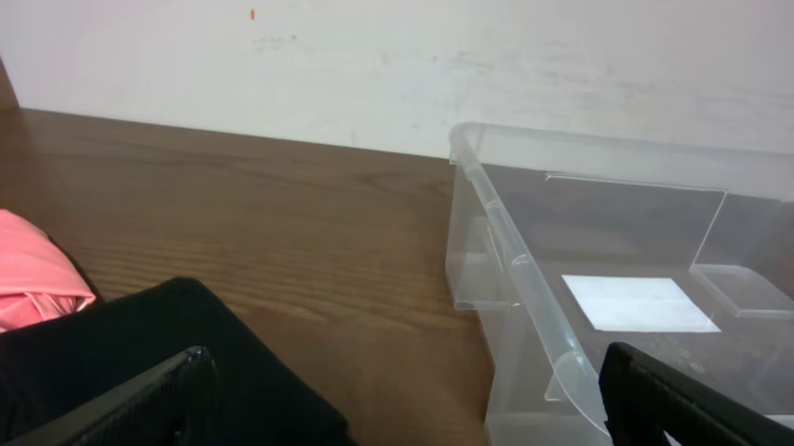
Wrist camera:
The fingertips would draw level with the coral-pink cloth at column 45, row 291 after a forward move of 14.8 centimetres.
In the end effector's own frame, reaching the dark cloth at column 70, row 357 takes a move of 17.2 centimetres to the left, 8.2 centimetres down and 8.5 centimetres forward.
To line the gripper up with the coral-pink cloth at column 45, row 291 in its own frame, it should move 23.7 centimetres to the left and 8.6 centimetres down.
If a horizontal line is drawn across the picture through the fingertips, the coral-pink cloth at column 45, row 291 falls above it.
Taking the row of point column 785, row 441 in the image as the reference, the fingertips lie above it.
